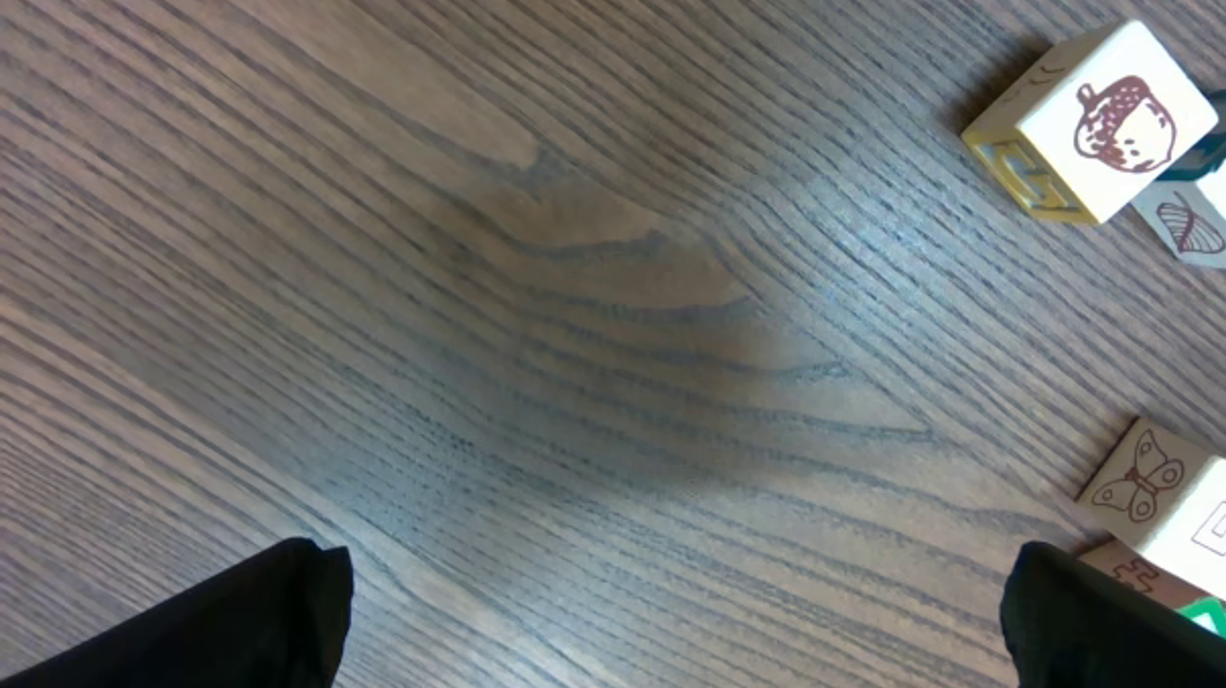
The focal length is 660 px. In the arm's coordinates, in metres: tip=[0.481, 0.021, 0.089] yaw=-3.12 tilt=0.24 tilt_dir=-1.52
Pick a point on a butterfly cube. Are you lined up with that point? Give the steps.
Butterfly cube: pixel (1198, 514)
Going straight down, the gripper lands at: (653, 396)
Offset right in the image ≈ 0.133 m
Offset up in the image ≈ -0.018 m
Image right, in the arm's axes = (cos(yaw), sin(yaw)) = (cos(-3.12), sin(-3.12)) = (-1.000, -0.022)
Image up, in the arm's axes = (-sin(yaw), cos(yaw)) = (0.022, -1.000)
Move = offset right × image right + offset up × image up = 0.133 × (-1.000, -0.022) + (-0.018) × (0.022, -1.000) = (-0.133, 0.015) m
Target = tip + move = (0.481, 0.021) + (-0.133, 0.015) = (0.348, 0.036) m
Length of the move = √((-0.133)² + 0.015²) = 0.134 m
Lined up (within 0.02 m)? 0.134 ≥ 0.02, so no
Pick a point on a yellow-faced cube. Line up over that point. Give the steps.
Yellow-faced cube: pixel (1103, 114)
Going straight down, the gripper lands at: (653, 396)
Offset right in the image ≈ 0.095 m
Offset up in the image ≈ 0.074 m
Image right, in the arm's axes = (cos(yaw), sin(yaw)) = (cos(-3.12), sin(-3.12)) = (-1.000, -0.022)
Image up, in the arm's axes = (-sin(yaw), cos(yaw)) = (0.022, -1.000)
Move = offset right × image right + offset up × image up = 0.095 × (-1.000, -0.022) + 0.074 × (0.022, -1.000) = (-0.093, -0.076) m
Target = tip + move = (0.481, 0.021) + (-0.093, -0.076) = (0.388, -0.055) m
Length of the move = √((-0.093)² + (-0.076)²) = 0.120 m
Lined up before moving (within 0.02 m)? 0.120 ≥ 0.02, so no
